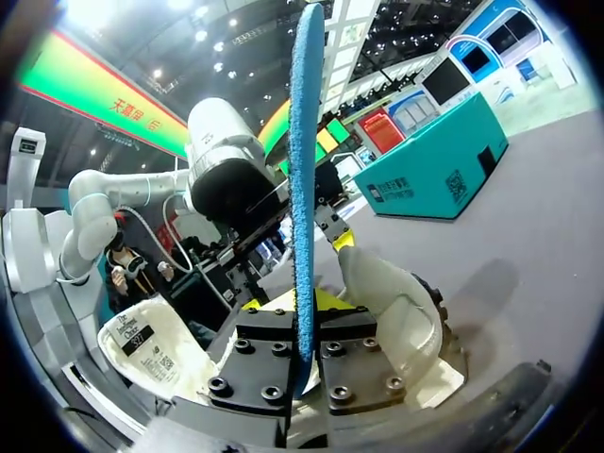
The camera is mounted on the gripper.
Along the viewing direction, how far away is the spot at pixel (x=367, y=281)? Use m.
0.10 metres.

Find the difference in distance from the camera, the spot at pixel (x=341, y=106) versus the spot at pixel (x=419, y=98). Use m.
1.70 metres.

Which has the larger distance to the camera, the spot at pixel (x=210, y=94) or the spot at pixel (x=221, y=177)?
The spot at pixel (x=210, y=94).

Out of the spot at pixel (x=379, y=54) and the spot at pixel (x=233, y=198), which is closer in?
The spot at pixel (x=233, y=198).

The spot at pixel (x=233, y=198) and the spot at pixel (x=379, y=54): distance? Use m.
9.69 metres.

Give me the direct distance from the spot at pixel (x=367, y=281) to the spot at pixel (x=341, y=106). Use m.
9.32 metres.

